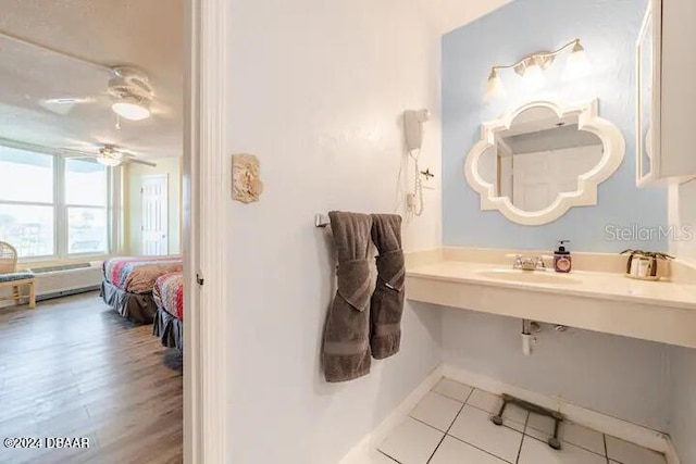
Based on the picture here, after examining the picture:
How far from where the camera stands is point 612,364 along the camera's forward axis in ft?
4.89

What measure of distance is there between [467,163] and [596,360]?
4.41 ft

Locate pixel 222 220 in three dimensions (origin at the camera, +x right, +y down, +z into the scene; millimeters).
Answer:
(-357, -34, 805)

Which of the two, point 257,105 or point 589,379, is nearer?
point 257,105

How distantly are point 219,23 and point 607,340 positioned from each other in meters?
2.21

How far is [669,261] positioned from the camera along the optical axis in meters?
1.28

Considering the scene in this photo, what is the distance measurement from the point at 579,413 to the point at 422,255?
3.87ft

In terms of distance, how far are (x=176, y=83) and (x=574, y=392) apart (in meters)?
3.56

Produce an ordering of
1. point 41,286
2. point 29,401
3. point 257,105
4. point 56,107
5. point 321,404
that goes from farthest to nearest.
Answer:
1. point 41,286
2. point 56,107
3. point 29,401
4. point 321,404
5. point 257,105

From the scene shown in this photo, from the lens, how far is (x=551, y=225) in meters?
1.67

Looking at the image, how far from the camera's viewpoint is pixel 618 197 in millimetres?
1494

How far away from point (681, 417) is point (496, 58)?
2065mm

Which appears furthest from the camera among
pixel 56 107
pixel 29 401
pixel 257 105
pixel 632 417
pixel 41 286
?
pixel 41 286

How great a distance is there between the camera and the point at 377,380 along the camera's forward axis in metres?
1.44

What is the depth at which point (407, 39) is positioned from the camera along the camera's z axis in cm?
167

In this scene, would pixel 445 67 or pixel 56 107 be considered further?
pixel 56 107

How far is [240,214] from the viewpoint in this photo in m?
0.86

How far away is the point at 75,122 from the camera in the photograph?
330 centimetres

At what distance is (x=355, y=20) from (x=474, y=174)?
46.8 inches

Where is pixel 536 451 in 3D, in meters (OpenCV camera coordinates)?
(0.90, 1.05, 1.35)

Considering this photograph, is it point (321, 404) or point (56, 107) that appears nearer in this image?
point (321, 404)

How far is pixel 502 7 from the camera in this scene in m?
1.82

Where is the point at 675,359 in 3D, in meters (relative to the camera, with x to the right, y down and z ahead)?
(1.48, 0.58, 1.28)
